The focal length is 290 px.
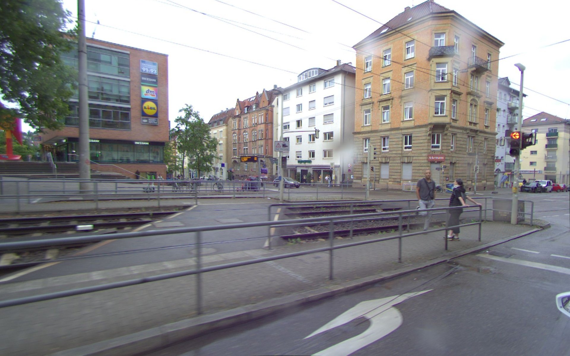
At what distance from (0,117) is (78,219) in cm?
1466

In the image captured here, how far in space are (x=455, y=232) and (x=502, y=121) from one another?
57624mm

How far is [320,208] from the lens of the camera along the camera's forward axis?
1368 centimetres

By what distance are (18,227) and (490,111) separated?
164 feet

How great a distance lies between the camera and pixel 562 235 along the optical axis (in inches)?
334

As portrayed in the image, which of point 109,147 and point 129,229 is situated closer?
point 129,229

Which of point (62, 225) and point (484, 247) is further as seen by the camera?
point (62, 225)

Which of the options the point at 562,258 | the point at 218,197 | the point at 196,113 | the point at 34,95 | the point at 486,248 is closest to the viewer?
the point at 562,258

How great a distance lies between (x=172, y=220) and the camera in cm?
839

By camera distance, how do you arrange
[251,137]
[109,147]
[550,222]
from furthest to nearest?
[251,137] > [109,147] > [550,222]

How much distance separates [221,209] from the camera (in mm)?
10927

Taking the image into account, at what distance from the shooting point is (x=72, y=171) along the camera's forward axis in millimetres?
26455

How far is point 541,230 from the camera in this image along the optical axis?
924 centimetres

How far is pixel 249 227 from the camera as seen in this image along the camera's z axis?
7.95m

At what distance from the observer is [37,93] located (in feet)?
55.5

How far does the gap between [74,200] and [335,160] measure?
3845 cm

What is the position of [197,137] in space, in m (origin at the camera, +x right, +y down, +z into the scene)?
(-15.36, -7.00, 50.27)

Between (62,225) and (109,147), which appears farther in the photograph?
(109,147)

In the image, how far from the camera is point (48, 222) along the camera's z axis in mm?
8382

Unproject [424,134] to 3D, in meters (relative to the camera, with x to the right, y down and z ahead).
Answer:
(16.03, -5.09, 34.19)

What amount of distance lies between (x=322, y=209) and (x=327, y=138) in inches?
1435

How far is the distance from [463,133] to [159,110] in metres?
39.4

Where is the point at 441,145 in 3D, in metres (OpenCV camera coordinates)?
(17.91, -3.82, 33.90)
